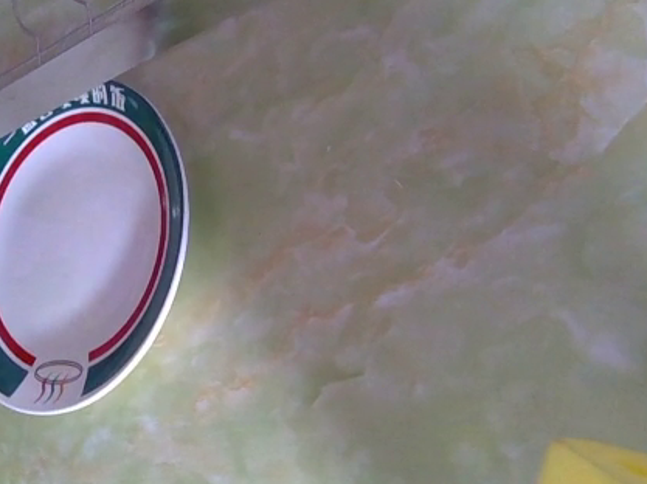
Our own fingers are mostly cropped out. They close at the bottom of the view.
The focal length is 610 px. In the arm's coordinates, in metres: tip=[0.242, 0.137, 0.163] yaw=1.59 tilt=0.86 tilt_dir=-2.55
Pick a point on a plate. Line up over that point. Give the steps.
Plate: at (65, 256)
Spot straight below the gripper: (473, 425)
Gap right in the image ≈ -0.203 m
Gap up in the image ≈ 0.090 m
Image right, in the arm's axes = (cos(yaw), sin(yaw)) = (cos(1.59), sin(1.59)) = (-0.019, 1.000)
Image up, in the arm's axes = (-sin(yaw), cos(yaw)) = (-1.000, -0.019)
Move = gap right × image right + gap up × image up = -0.203 × (-0.019, 1.000) + 0.090 × (-1.000, -0.019) = (-0.086, -0.205) m
Goal = tip + move = (0.242, 0.137) + (-0.086, -0.205) = (0.156, -0.068) m
Length of the move = √((-0.086)² + (-0.205)²) = 0.222 m
Lined up already (within 0.02 m)? 0.222 ≥ 0.02, so no
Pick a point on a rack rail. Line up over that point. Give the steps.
Rack rail: at (48, 76)
Spot straight below the gripper: (473, 425)
Gap right in the image ≈ -0.153 m
Gap up in the image ≈ 0.157 m
Image right, in the arm's axes = (cos(yaw), sin(yaw)) = (cos(1.59), sin(1.59)) = (-0.019, 1.000)
Image up, in the arm's axes = (-sin(yaw), cos(yaw)) = (-1.000, -0.019)
Move = gap right × image right + gap up × image up = -0.153 × (-0.019, 1.000) + 0.157 × (-1.000, -0.019) = (-0.154, -0.156) m
Goal = tip + move = (0.242, 0.137) + (-0.154, -0.156) = (0.088, -0.019) m
Length of the move = √((-0.154)² + (-0.156)²) = 0.219 m
Lined up already (within 0.02 m)? 0.219 ≥ 0.02, so no
